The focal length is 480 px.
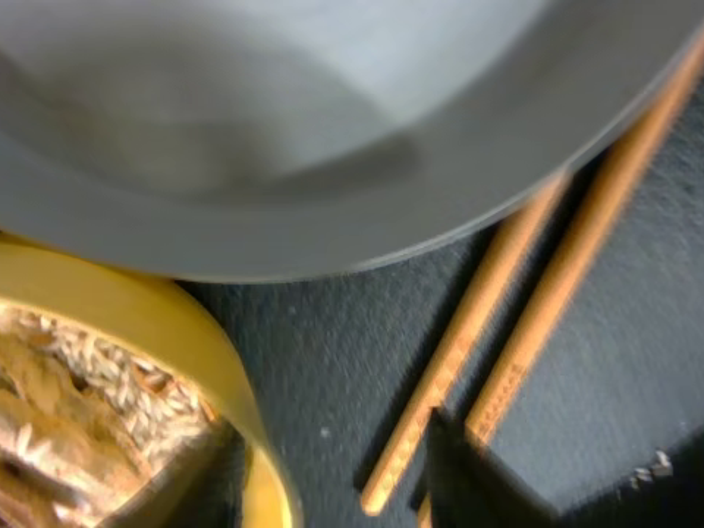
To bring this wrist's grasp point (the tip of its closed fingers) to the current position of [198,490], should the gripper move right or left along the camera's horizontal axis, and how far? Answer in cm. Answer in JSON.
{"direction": "left", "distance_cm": 1.7}

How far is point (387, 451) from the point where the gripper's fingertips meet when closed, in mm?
73

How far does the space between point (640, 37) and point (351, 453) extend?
143 mm

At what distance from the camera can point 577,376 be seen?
0.156 meters

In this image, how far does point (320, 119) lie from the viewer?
11.3 cm

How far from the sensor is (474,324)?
0.138 metres

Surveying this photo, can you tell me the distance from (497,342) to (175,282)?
0.096 m

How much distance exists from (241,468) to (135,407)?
4.3 centimetres

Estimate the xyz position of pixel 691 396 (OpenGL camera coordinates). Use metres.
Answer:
(0.117, -0.046, -0.166)

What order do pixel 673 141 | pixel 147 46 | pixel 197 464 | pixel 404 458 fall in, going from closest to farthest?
pixel 197 464 < pixel 147 46 < pixel 673 141 < pixel 404 458

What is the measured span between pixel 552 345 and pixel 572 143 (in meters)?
0.067

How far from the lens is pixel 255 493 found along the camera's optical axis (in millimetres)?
107

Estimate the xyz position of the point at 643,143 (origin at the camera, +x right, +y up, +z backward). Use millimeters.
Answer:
(74, 31, -121)

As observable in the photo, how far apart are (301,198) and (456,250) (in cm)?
4.5

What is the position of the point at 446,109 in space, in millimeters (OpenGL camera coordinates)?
(23, 37, -115)

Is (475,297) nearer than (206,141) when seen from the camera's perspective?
No

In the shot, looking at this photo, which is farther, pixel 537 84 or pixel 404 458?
pixel 404 458

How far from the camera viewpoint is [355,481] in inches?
6.55

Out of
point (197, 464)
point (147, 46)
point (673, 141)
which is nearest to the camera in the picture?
point (197, 464)

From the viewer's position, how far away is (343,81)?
0.360 feet

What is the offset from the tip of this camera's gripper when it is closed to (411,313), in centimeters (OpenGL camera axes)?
(2.1, 2.0, -4.5)

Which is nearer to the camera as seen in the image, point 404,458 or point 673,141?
point 673,141

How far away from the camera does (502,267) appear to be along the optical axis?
0.432 ft

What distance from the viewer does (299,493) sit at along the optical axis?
0.544ft

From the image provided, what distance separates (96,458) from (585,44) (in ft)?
0.486

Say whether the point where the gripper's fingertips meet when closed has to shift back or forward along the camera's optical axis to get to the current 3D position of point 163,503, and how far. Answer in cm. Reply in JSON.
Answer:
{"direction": "back", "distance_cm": 3.6}

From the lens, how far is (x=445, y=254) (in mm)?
132
